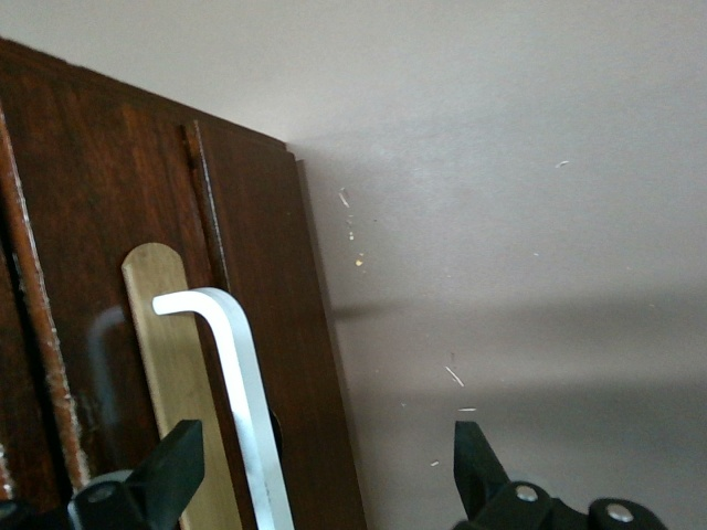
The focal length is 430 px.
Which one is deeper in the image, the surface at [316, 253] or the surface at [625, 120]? The surface at [316, 253].
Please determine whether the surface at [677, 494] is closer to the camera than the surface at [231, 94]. Yes.
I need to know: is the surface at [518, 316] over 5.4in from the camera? Yes.
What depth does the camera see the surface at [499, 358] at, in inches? 10.8in.
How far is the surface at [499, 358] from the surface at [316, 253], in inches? 5.6in.
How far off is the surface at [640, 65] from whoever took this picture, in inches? 9.2in.
